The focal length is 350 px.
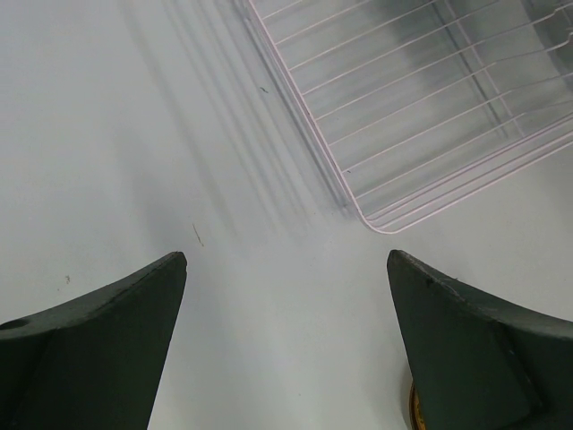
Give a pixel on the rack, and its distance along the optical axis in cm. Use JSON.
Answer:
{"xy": [421, 117], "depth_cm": 37.6}

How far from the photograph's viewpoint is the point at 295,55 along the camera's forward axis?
0.376 metres

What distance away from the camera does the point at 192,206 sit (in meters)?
0.361

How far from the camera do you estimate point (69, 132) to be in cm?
36.2

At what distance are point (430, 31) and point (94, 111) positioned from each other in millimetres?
373

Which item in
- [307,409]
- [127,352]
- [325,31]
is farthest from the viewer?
[325,31]

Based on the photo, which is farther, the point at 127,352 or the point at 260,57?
the point at 260,57

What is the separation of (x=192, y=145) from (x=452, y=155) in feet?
0.907

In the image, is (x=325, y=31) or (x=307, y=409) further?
(x=325, y=31)

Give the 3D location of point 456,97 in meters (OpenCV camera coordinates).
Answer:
(0.182, -0.132, 0.379)

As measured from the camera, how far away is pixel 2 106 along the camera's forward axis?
36.2 cm

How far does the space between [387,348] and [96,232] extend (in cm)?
32.1

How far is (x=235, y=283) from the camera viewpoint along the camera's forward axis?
357mm

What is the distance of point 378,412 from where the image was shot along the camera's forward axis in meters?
0.352

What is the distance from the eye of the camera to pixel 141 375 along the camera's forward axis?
0.346 feet

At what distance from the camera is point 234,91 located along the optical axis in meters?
0.371

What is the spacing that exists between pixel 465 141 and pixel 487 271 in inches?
5.53

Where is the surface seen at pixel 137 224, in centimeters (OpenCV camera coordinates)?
(-15.6, 0.7, 35.7)
